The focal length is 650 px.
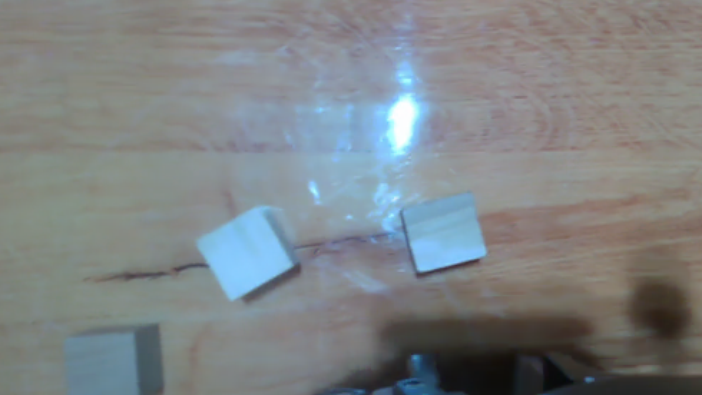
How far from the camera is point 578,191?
293 millimetres

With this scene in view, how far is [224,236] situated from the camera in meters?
0.269

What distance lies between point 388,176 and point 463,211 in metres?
0.045

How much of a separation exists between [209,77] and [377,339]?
14.3cm

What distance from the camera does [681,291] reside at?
289mm

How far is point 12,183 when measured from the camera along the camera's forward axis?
0.305 meters

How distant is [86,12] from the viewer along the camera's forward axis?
0.306 metres

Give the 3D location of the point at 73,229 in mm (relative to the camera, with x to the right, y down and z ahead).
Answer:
(-126, 15, 303)

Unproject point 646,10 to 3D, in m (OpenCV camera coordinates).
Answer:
(0.135, -0.085, 0.295)

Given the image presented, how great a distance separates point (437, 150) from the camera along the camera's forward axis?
0.296 metres

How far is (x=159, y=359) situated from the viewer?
0.964 ft

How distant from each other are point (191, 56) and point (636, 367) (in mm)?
248

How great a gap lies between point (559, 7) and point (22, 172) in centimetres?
25.7

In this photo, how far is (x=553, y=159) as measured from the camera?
0.294 metres

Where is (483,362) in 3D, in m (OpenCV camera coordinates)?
(0.061, 0.076, 0.292)

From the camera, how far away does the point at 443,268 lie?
0.966 ft

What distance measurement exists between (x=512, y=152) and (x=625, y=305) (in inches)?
3.42

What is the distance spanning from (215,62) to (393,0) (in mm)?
86
